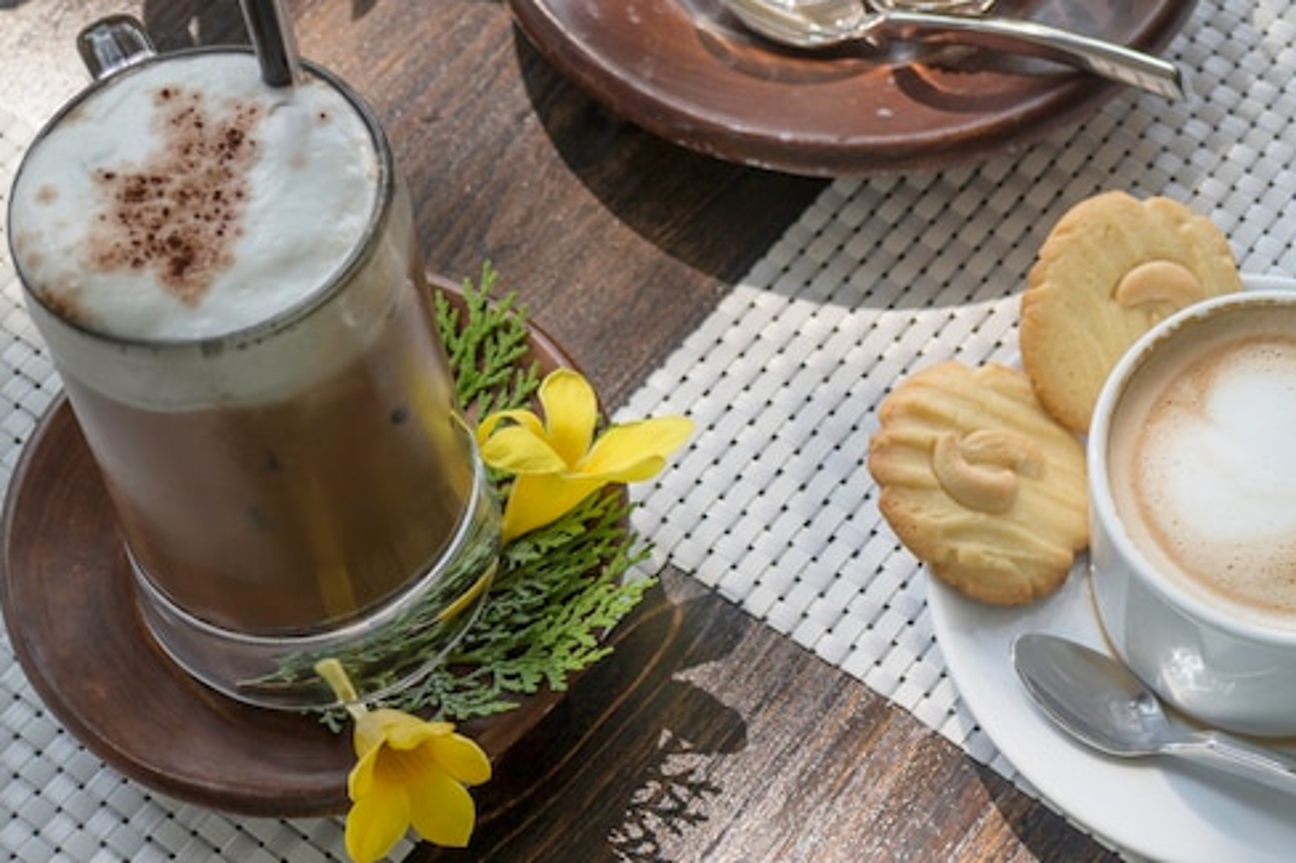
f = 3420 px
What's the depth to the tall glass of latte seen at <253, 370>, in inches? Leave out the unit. 24.7
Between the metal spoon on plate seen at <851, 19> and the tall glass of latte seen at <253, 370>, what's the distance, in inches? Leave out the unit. 9.4
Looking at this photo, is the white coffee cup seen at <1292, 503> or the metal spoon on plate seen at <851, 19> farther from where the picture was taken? metal spoon on plate
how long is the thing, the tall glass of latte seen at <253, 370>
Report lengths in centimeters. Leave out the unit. 13.4
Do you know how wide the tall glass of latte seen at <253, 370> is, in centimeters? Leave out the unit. 6.9
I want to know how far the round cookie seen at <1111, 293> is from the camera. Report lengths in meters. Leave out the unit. 0.723
